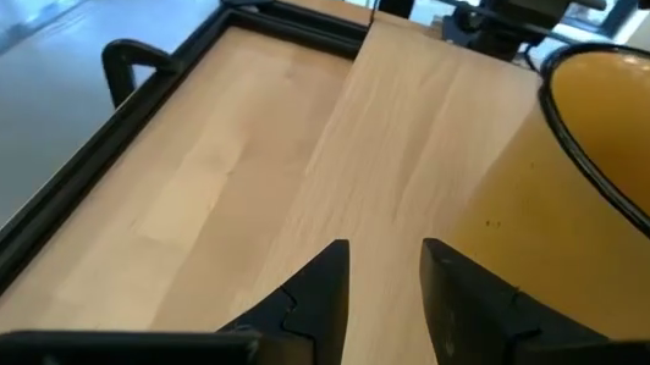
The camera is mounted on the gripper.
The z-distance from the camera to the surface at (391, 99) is 26.4 cm.
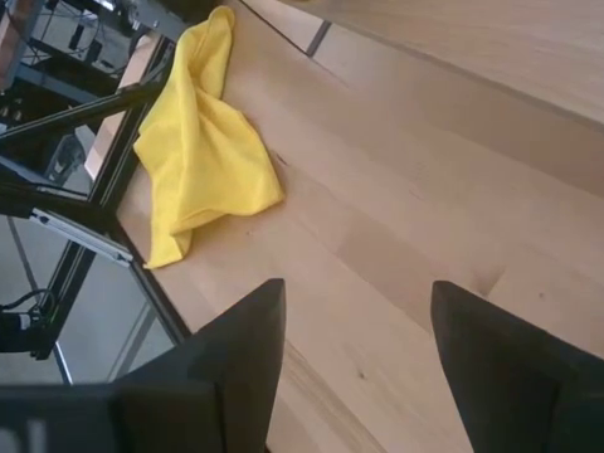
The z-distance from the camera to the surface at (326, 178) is 40.1 cm.
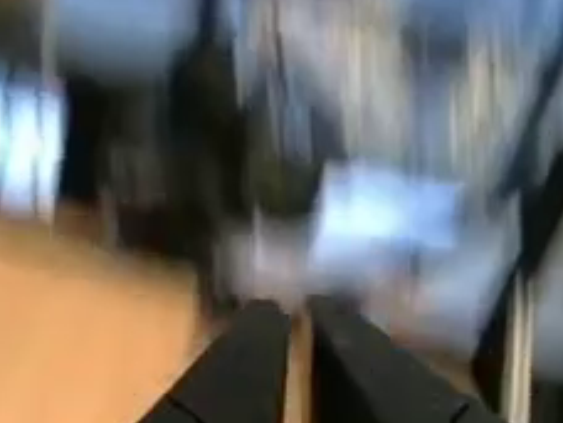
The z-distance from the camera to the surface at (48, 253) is 82.6 cm.
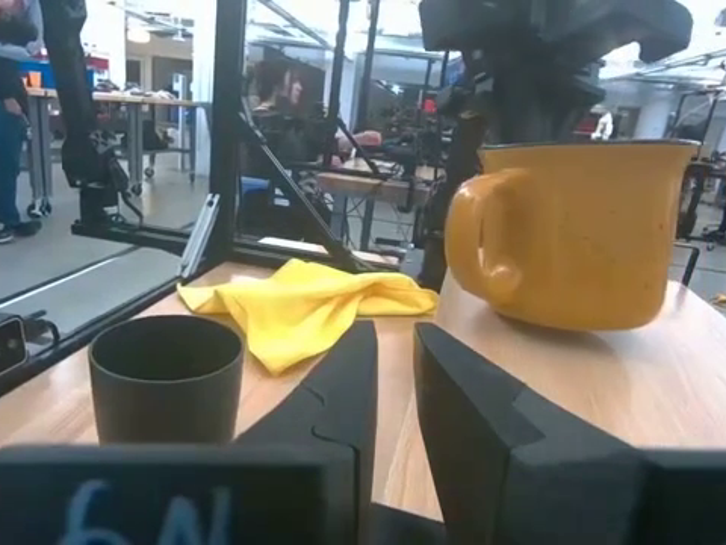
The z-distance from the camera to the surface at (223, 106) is 74.2 cm.
